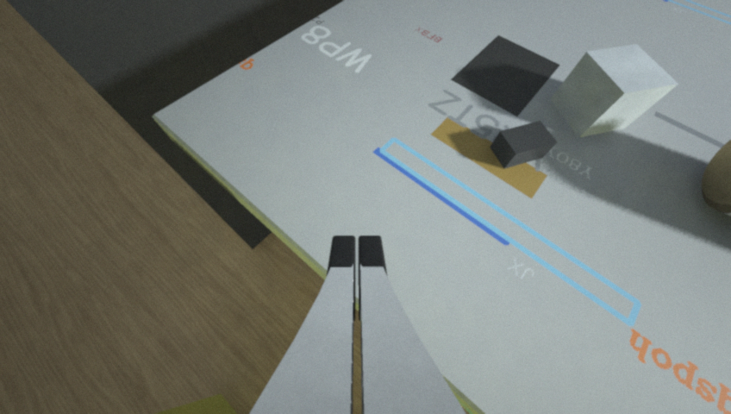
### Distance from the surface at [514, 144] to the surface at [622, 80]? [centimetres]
7.9

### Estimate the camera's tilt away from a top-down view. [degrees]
27

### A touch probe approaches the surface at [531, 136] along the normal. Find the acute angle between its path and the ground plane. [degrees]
90

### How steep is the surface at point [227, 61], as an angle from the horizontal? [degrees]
90

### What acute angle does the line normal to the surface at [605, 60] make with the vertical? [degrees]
0

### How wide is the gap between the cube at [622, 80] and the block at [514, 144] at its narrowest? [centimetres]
3.8

